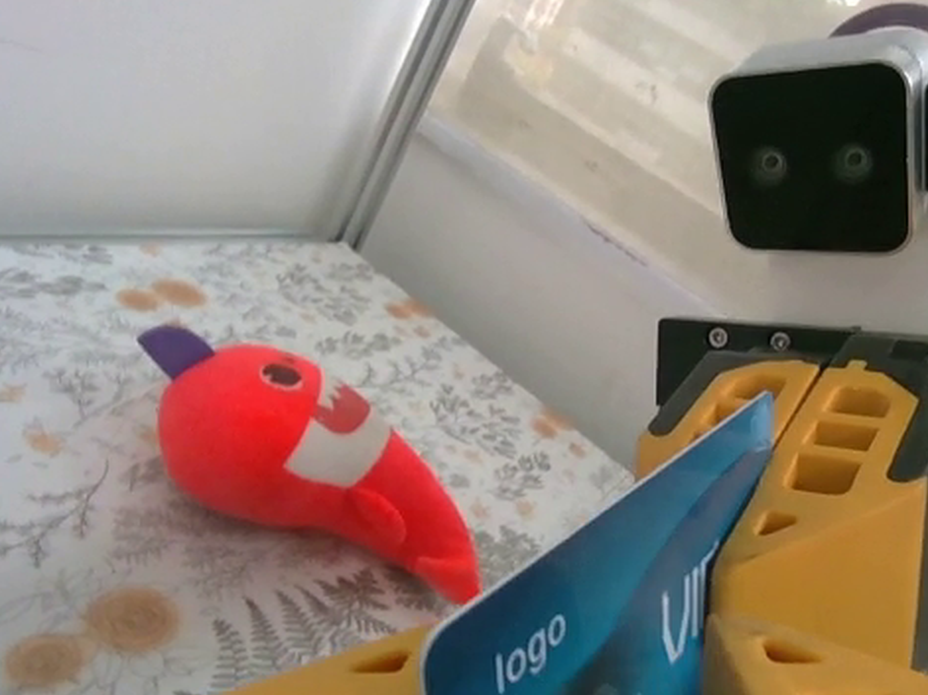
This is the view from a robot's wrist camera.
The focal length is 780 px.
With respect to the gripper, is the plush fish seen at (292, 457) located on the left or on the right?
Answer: left
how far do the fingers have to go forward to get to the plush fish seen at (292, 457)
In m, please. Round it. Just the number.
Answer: 0.28
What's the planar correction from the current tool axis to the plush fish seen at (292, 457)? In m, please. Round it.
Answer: 0.15 to the left, 0.14 down
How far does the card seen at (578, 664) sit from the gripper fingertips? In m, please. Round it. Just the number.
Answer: 0.01
